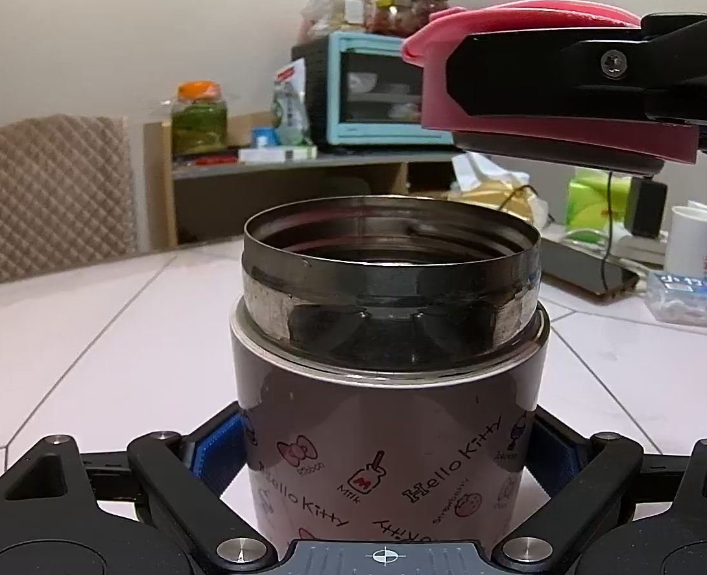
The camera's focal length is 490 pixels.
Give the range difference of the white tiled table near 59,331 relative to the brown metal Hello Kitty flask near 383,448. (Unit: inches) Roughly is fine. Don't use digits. ten inches
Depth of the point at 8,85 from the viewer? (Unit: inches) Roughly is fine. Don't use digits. thirty-six inches
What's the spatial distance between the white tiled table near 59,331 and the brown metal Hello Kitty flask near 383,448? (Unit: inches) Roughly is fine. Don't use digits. fourteen inches
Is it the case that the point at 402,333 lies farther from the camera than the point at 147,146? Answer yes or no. no
